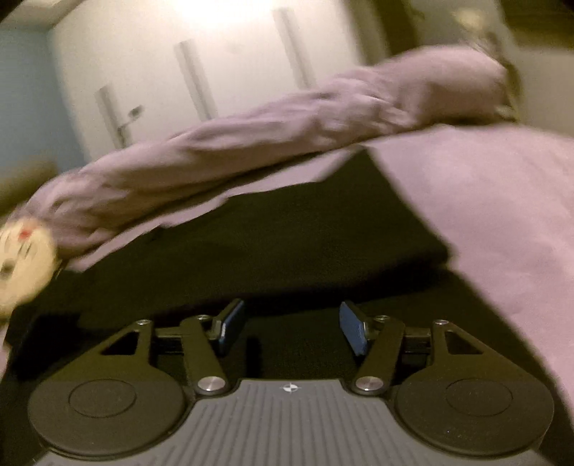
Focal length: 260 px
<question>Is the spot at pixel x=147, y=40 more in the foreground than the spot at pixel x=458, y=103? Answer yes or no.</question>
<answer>no</answer>
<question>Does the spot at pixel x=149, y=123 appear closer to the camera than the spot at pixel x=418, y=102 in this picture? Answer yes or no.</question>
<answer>no</answer>
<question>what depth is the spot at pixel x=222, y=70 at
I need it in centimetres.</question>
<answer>167.1 cm</answer>
